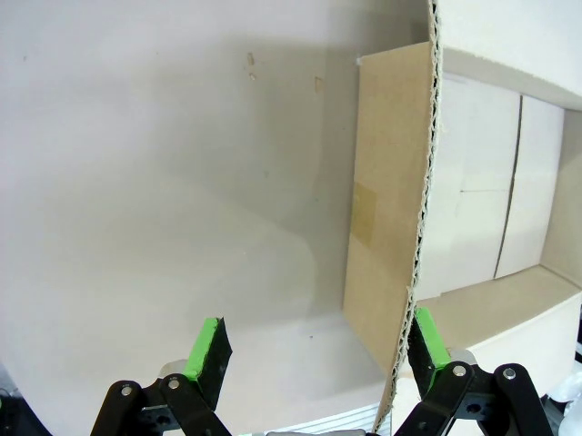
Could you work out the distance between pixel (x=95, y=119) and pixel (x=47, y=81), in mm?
Around 57 mm, point to point.
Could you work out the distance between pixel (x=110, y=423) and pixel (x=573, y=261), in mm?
Around 532 mm, point to point.
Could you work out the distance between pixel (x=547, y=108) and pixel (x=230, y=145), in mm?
Around 405 mm, point to point.
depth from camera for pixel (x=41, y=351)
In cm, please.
Somewhere near 26.2 cm.
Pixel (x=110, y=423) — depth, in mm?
Depth: 75 mm.
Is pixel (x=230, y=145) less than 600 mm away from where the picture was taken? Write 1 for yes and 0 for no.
1
